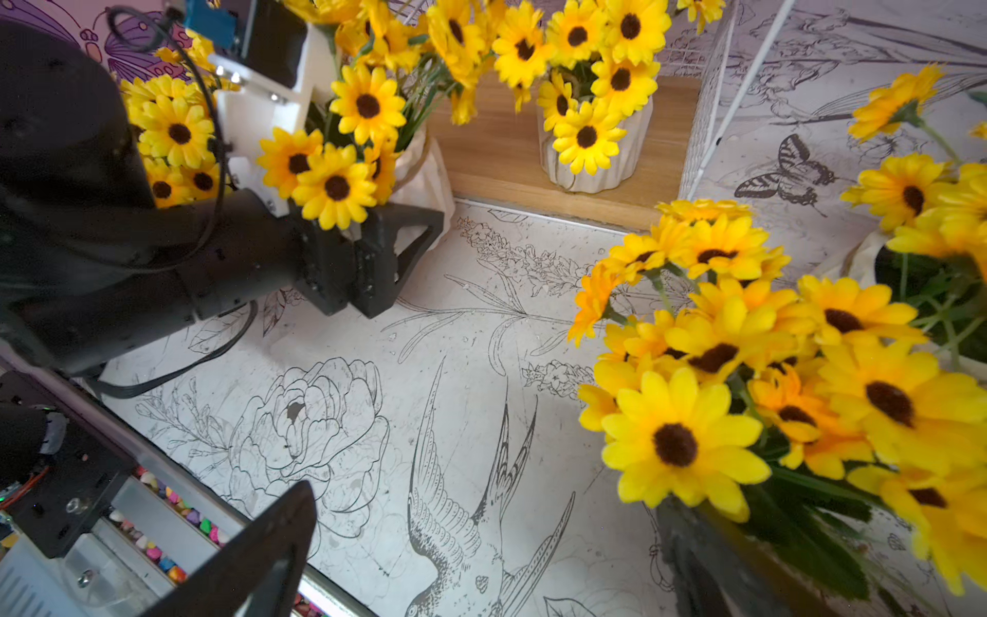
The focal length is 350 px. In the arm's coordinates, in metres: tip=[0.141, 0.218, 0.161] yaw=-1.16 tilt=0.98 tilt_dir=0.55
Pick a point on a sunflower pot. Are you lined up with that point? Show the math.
Sunflower pot: at (855, 264)
Going straight down, the gripper lands at: (532, 504)
Offset right in the image ≈ 0.184 m
Offset up in the image ≈ 0.106 m
Image right, in the arm's axes = (cos(yaw), sin(yaw)) = (cos(-1.16), sin(-1.16)) = (0.399, -0.917)
Image up, in the arm's axes = (-sin(yaw), cos(yaw)) = (0.917, 0.399)
Move = offset right · image right + offset up · image up = 0.184 · (0.399, -0.917) + 0.106 · (0.917, 0.399) = (0.171, -0.126) m
Target = tip + move = (0.141, 0.218) + (0.171, -0.126) = (0.312, 0.092) m
Length of the move = √(0.171² + (-0.126)²) = 0.212 m
Lined up (within 0.02 m)? 0.212 ≥ 0.02, so no
